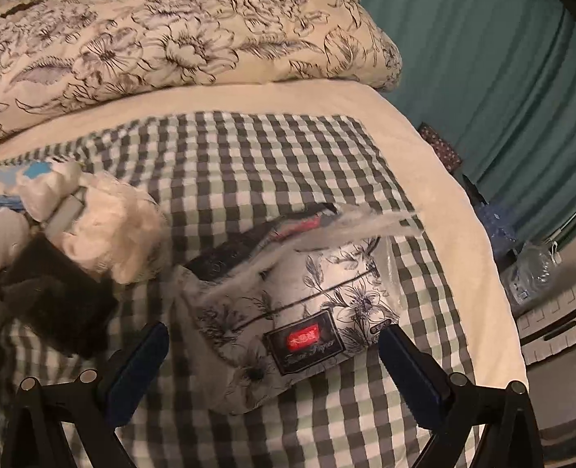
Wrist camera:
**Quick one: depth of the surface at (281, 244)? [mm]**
127

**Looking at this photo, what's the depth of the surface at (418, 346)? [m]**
0.140

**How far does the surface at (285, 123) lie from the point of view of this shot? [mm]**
248

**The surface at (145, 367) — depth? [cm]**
7.4

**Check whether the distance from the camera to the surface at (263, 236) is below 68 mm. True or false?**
false

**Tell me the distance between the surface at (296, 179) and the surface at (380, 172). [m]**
0.084

